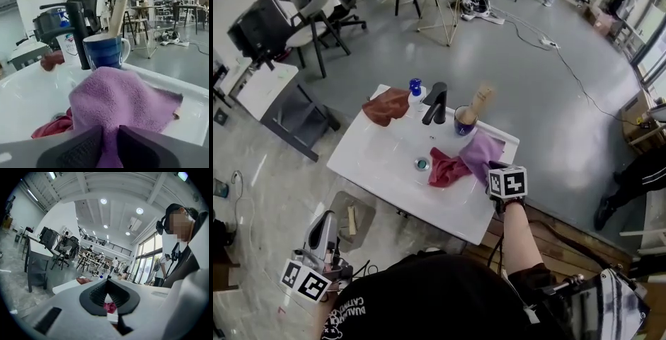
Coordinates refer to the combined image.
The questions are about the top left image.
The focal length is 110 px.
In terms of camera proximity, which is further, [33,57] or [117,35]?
[33,57]

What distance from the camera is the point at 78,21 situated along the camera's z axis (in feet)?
0.728

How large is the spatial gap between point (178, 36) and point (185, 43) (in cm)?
18.0

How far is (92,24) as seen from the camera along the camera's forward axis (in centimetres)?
169.4

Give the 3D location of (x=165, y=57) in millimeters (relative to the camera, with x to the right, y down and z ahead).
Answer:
(829, -354, 1277)

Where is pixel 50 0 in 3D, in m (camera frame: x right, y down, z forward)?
(-1.756, -2.535, 2.536)

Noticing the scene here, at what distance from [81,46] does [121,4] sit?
142mm

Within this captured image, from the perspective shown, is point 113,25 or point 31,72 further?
point 31,72

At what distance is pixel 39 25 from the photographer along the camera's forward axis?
7.512 ft

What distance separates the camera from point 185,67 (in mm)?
1007

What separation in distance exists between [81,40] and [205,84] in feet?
3.616

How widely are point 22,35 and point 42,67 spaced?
5552 millimetres

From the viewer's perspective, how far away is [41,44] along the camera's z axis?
104.0 centimetres

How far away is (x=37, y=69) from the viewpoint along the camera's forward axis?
0.406m

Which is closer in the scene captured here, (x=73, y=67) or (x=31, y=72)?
(x=73, y=67)

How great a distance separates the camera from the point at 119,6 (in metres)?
0.154

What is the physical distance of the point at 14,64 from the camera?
892mm
